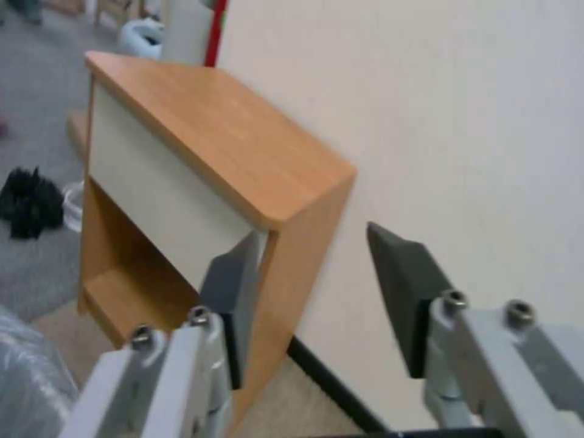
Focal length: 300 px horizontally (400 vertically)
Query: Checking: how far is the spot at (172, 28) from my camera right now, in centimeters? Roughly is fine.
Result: 115 cm.
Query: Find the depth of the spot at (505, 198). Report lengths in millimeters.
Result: 543 mm.
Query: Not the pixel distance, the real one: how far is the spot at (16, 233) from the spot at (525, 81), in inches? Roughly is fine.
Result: 45 in.
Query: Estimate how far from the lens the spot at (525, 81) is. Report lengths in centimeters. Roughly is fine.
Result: 49 cm.
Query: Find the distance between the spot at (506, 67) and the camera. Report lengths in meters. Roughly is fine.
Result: 0.50 m.
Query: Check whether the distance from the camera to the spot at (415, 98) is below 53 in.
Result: Yes.
